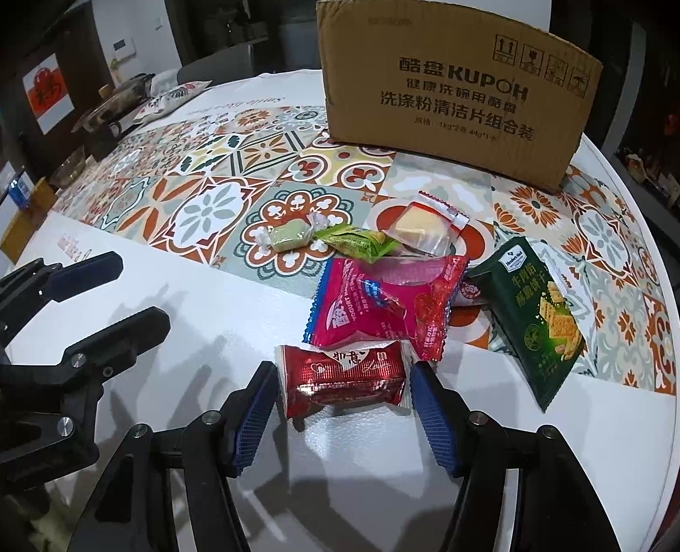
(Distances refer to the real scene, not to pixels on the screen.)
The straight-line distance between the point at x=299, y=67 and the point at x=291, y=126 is 1487 millimetres.
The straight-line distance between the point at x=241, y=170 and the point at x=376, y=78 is 155 millimetres.
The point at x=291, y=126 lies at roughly 291 millimetres from the camera.
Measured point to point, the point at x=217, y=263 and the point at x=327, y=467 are 145 millimetres apart.
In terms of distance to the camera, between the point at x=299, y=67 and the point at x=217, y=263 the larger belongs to the point at x=299, y=67.
